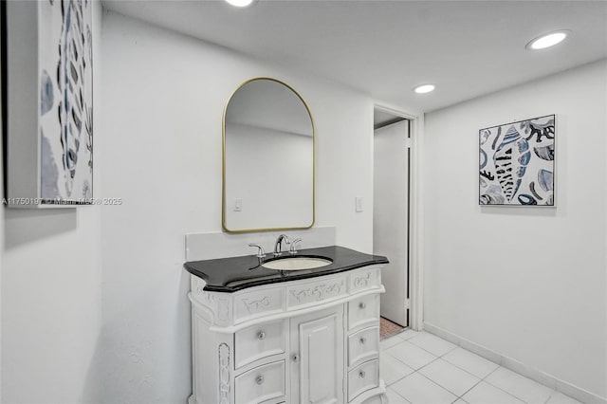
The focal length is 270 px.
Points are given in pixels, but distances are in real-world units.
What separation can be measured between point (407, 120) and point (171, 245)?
2.47 metres

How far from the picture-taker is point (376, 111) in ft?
9.25

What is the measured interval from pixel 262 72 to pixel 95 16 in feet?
2.89

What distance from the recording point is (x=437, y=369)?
2.12 m

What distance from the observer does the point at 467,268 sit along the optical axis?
2.42 meters

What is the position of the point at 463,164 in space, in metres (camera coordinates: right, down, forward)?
(1.44, -0.34, 2.44)

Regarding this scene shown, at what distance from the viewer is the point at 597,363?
173cm

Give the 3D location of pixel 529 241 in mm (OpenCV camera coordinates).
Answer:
(1707, 297, 2043)

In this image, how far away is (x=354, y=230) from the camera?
2221 millimetres

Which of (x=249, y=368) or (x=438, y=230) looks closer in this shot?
(x=249, y=368)

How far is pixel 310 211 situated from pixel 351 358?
0.95 meters

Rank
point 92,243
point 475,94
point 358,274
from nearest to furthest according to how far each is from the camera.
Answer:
point 92,243, point 358,274, point 475,94

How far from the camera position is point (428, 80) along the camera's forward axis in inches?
80.9

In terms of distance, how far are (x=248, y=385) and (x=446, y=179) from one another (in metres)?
2.35

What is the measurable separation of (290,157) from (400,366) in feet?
6.10

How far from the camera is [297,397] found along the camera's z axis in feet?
4.35

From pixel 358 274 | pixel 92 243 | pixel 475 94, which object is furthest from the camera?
pixel 475 94

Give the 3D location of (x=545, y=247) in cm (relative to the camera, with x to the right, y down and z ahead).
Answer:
(175, 33, 196)

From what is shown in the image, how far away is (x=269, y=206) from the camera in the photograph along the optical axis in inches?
71.1

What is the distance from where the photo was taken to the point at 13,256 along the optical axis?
51 cm

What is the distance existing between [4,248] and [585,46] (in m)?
2.65

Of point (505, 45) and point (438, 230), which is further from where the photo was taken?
point (438, 230)
